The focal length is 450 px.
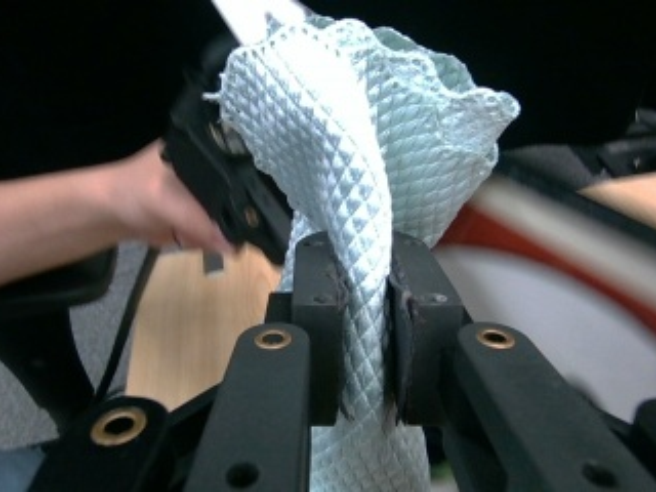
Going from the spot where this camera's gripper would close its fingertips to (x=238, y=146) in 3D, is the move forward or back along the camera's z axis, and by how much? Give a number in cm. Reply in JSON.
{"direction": "forward", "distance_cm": 9.2}

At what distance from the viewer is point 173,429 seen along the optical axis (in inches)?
2.40

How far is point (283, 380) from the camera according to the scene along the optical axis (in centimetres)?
6.1

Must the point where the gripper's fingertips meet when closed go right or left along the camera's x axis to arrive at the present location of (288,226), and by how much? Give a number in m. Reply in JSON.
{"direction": "left", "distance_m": 0.024}

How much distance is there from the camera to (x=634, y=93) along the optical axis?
111.3cm

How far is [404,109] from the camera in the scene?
0.086m

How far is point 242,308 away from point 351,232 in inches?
14.12

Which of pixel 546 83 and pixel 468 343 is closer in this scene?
pixel 468 343

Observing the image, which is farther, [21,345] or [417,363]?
[21,345]

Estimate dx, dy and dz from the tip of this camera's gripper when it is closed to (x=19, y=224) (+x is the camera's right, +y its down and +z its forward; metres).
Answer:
(-0.211, -0.021, 0.177)

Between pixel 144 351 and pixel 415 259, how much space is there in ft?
1.236

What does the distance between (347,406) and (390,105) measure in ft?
0.192

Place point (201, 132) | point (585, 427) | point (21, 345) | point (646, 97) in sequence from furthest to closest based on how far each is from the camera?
point (646, 97)
point (21, 345)
point (201, 132)
point (585, 427)

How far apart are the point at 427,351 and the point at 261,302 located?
365 mm

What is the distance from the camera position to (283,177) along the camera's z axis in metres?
0.094

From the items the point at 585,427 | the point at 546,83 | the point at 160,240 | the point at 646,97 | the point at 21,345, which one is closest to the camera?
the point at 585,427

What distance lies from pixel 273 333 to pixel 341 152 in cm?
3.4

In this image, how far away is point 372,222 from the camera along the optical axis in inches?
3.28

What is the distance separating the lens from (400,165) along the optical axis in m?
0.089

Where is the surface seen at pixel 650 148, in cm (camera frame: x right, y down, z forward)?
(105.3, -31.8, 146.1)

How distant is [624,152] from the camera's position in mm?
1460

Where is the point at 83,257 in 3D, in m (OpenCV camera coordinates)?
(-0.198, 0.009, 0.355)

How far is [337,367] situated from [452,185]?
0.136 feet

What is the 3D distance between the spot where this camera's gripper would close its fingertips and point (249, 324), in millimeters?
319

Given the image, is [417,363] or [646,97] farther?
[646,97]

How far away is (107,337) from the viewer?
45.60 inches

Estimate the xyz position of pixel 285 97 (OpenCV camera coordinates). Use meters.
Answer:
(-0.008, -0.027, 0.082)
